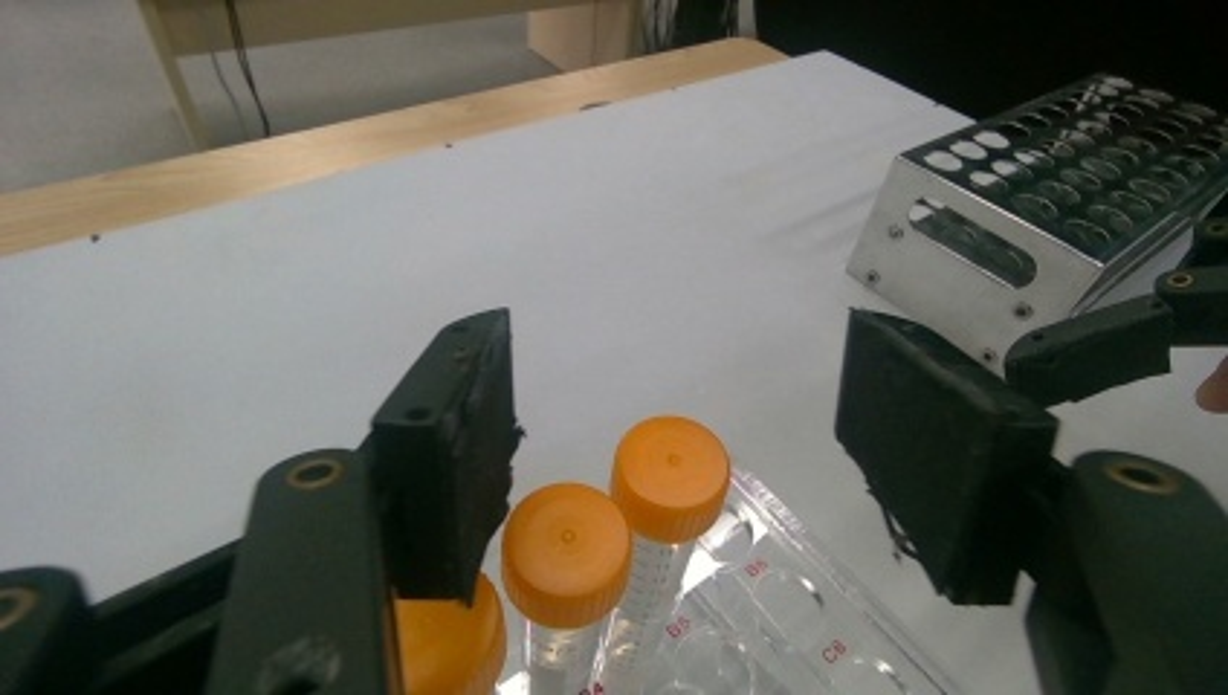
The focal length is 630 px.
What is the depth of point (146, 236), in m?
0.326
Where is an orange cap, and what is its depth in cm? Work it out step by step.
Pixel: (566, 531)
Edge pixels: (566, 485), (566, 626)
Size in pixels = 626 - 485 = 141 px
Real size ≈ 2.2 cm
Distance from the camera = focal length * real size / size in pixels = 630 * 2.2 / 141 = 9.8 cm
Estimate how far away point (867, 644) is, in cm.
14.1
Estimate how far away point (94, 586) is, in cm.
20.2
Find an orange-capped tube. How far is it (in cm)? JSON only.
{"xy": [467, 644], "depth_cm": 7.6}
